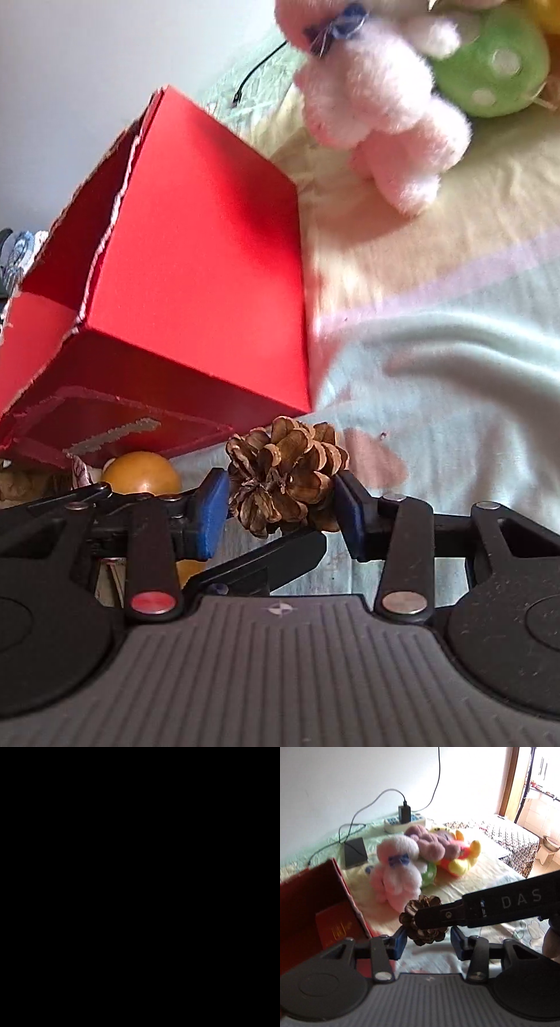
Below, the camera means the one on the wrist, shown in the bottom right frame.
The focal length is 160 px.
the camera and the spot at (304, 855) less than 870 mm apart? yes
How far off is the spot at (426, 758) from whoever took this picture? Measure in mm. 608 mm
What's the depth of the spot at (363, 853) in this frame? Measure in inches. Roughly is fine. 19 in
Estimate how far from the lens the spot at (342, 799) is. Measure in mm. 561 mm
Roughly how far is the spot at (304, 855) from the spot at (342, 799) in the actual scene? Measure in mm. 282 mm
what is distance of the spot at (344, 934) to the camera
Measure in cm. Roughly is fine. 23 cm
